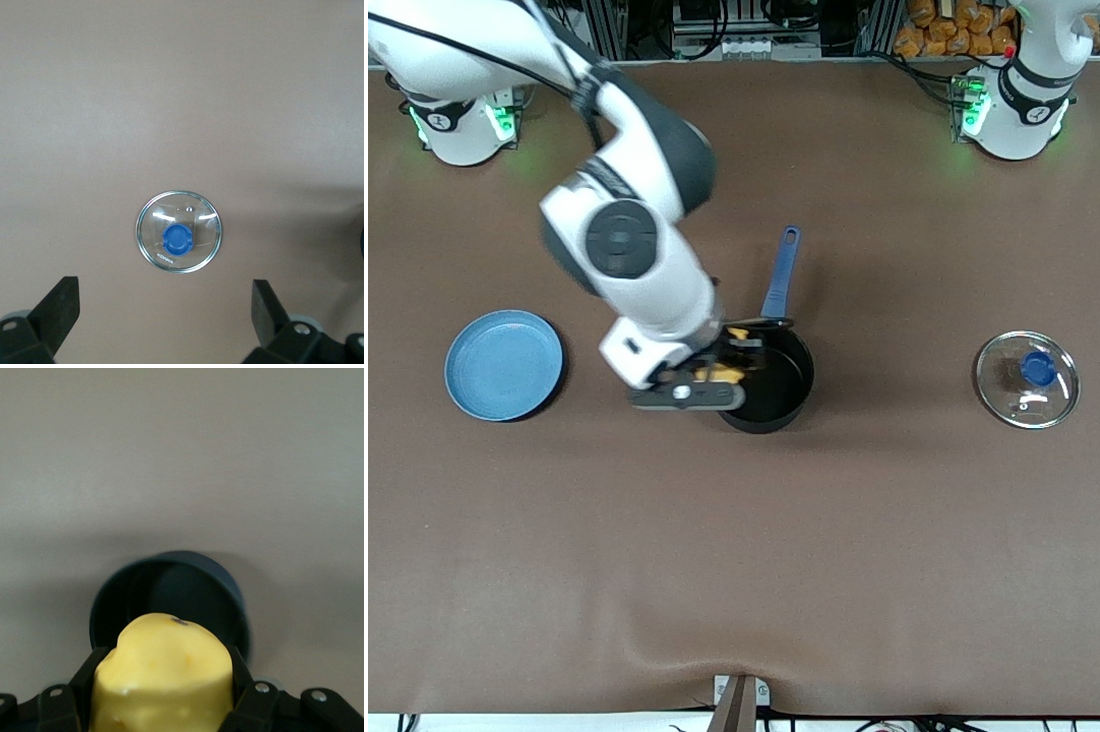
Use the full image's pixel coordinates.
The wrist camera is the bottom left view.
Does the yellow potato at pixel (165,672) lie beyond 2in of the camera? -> yes
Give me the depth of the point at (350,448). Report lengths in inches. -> about 12.3in
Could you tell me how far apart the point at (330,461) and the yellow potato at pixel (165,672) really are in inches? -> about 11.8in
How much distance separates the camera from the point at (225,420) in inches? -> about 13.2in
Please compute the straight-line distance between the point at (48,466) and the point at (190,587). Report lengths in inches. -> about 9.7in
